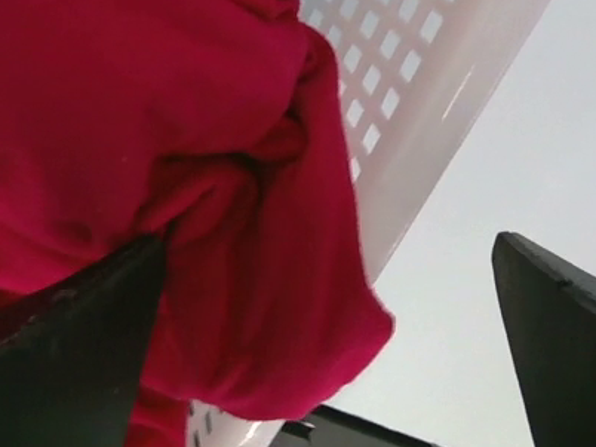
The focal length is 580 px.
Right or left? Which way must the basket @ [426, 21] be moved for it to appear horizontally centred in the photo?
Left
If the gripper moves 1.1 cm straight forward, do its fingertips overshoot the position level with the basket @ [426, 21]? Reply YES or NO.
NO
